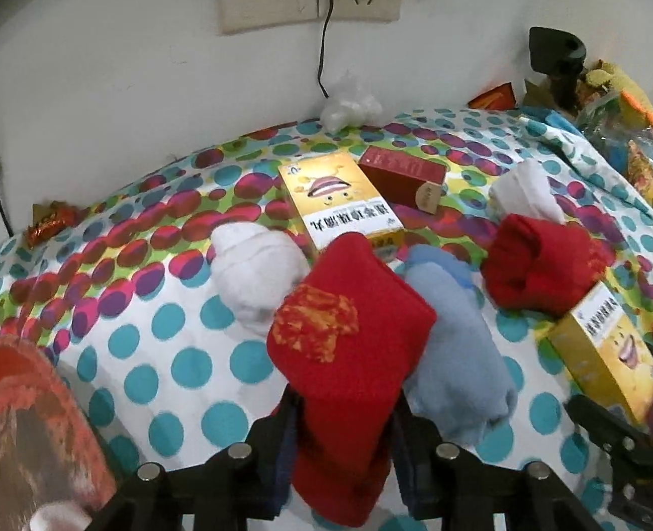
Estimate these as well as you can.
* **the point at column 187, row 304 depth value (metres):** 0.17
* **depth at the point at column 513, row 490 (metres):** 0.05
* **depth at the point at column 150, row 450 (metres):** 0.12
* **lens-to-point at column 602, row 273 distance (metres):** 0.15
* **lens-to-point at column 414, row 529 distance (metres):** 0.10
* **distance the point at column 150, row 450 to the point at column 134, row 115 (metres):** 0.27
